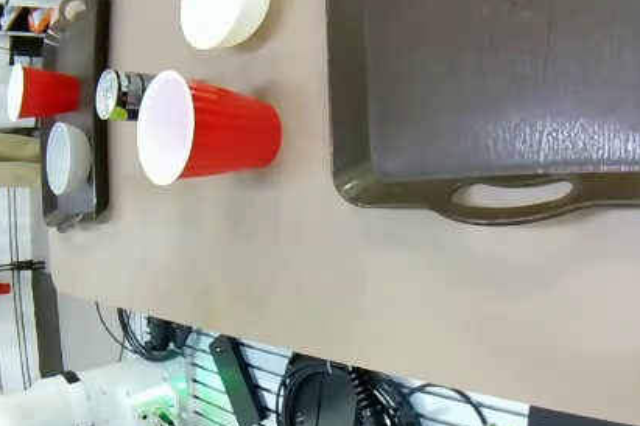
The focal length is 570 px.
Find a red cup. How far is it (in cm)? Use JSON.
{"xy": [200, 129], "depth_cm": 43.5}
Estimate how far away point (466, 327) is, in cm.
39.0
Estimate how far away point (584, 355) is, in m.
0.326
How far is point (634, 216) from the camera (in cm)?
29.3
